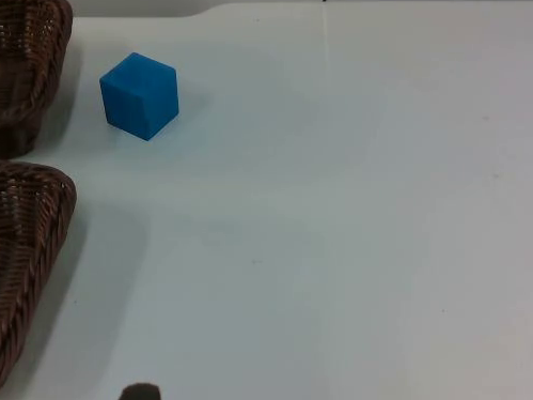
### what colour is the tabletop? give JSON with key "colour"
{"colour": "white"}

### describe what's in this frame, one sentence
A blue cube sits on a mostly empty white surface, with two brown woven baskets partly in view on the left and a small dark rounded shape at the bottom edge.

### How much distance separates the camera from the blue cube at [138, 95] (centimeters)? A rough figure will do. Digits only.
55

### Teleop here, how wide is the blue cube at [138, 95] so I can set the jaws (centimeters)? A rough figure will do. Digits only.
8

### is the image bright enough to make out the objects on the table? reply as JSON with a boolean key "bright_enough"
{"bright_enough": true}

